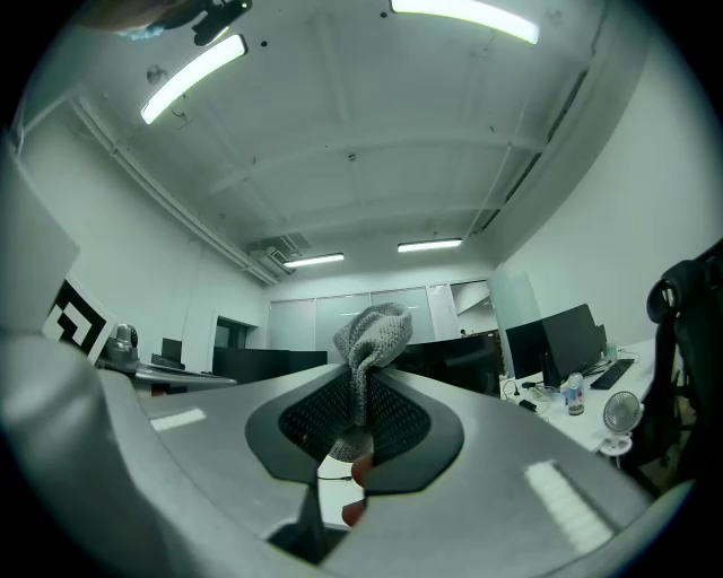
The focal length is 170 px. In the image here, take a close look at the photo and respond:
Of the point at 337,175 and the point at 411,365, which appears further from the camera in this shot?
the point at 337,175

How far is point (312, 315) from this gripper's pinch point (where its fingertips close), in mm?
3610

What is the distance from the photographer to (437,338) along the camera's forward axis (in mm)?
2971

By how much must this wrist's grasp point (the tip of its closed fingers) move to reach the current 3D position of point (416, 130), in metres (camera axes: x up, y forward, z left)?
(1.838, 1.453, -0.655)

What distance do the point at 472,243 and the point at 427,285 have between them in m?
1.624

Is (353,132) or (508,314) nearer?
(353,132)

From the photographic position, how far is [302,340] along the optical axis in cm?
332.2

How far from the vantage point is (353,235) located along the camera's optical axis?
3.793m

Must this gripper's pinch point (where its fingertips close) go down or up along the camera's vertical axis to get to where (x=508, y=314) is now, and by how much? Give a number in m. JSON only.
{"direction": "down", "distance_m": 0.544}

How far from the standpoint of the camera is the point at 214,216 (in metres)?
2.392

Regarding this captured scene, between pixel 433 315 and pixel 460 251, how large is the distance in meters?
1.666

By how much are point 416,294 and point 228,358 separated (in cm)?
318.8

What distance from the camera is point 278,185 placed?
2.342 metres

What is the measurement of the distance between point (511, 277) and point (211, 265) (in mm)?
5381

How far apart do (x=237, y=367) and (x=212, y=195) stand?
2.951 meters

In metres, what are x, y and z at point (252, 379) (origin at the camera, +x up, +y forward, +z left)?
(-0.511, 0.728, 0.566)

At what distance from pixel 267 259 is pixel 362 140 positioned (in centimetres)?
280.4

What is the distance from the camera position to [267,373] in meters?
0.729

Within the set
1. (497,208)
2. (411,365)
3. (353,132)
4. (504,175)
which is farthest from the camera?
(497,208)

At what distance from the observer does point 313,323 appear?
343.0 centimetres

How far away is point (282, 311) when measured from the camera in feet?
11.945

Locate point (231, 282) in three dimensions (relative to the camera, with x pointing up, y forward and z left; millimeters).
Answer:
(-19, 2941, 2613)

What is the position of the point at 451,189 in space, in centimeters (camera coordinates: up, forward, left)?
(165.4, 261.0, -160.3)

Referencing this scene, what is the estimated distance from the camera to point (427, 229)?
369.1cm

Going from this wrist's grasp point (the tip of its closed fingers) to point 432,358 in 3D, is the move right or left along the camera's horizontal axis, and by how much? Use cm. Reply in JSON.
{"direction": "right", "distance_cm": 31.7}

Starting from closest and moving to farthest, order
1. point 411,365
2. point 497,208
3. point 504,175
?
point 411,365, point 504,175, point 497,208

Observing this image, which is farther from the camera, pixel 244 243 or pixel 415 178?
pixel 244 243
